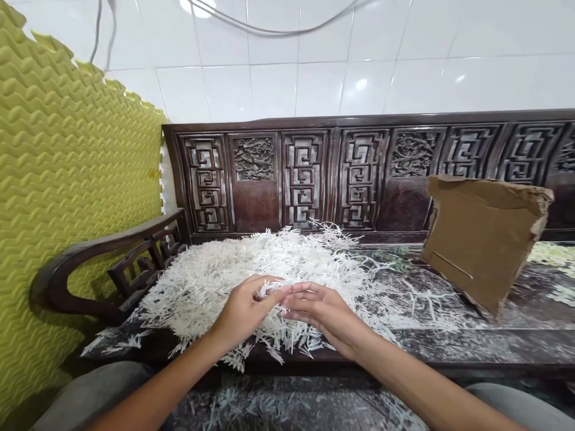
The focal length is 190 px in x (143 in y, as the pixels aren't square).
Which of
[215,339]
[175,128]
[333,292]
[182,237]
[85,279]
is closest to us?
[215,339]

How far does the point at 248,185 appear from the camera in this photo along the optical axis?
717 millimetres

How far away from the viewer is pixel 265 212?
0.756 meters

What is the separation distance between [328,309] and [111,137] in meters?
0.611

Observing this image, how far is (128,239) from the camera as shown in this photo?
1.414 feet

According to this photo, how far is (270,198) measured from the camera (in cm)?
74.1

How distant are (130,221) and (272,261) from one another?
505mm

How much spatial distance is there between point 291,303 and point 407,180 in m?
0.770

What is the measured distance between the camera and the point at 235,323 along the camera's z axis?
23.2 cm

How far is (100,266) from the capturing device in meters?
0.446

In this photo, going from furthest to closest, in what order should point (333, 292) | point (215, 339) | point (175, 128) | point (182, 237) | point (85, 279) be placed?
point (182, 237)
point (175, 128)
point (85, 279)
point (333, 292)
point (215, 339)

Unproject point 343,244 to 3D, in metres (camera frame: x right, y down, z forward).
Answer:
(0.206, 0.144, 0.735)

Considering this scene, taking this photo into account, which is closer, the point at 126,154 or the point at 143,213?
the point at 126,154

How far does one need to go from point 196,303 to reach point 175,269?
212 millimetres

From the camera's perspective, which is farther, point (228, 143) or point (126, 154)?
point (228, 143)

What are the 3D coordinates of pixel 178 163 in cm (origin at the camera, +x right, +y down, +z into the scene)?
(-41.8, -26.6, 67.7)

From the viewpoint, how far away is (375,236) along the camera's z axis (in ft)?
2.795

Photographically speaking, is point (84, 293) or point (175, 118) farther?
point (175, 118)

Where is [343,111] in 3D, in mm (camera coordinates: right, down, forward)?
(539, -1356, 1964)

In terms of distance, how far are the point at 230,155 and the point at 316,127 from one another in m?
0.330

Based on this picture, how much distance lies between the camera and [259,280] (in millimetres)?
286

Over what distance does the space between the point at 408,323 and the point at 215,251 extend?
59.8cm

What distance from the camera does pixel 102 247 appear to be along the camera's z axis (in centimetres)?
35.2
